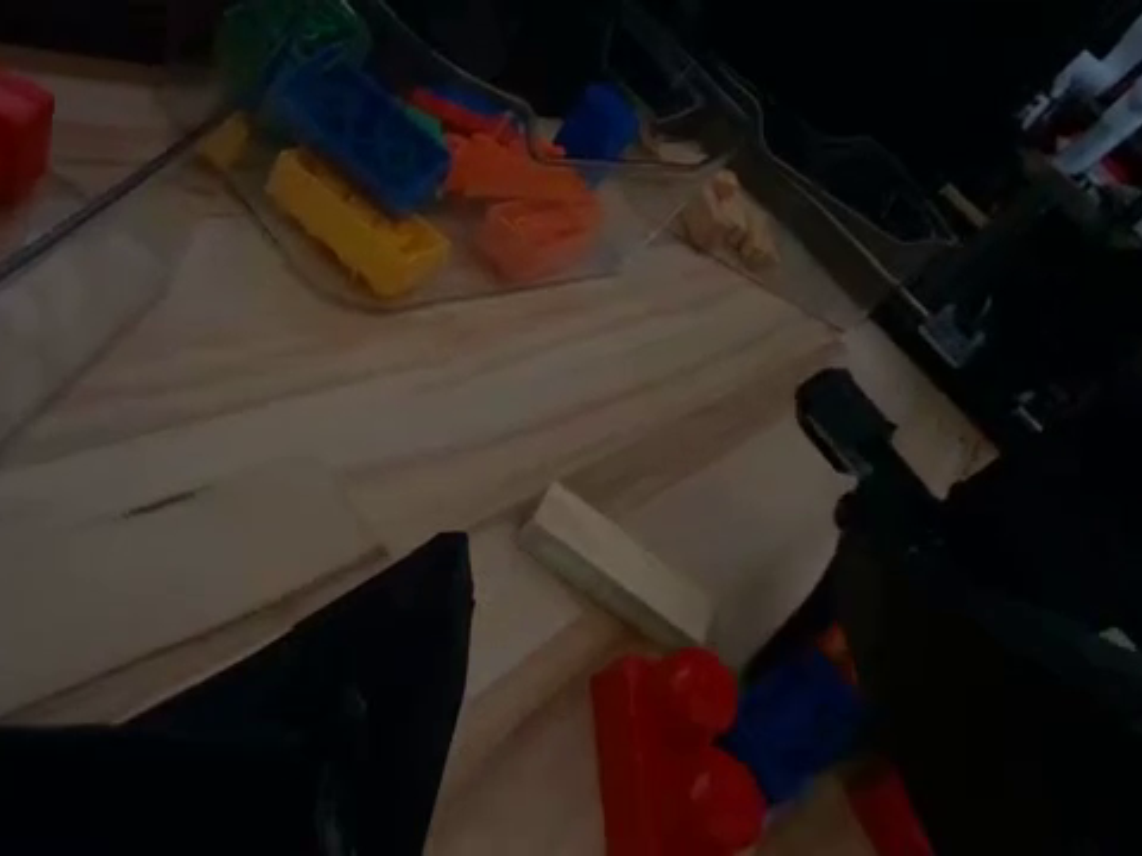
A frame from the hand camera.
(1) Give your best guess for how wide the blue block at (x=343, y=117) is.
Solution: 0.034 meters
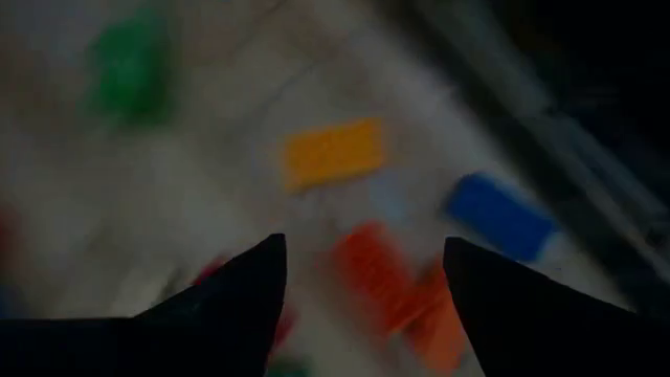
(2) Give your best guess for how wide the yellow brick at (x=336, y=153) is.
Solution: 0.033 meters
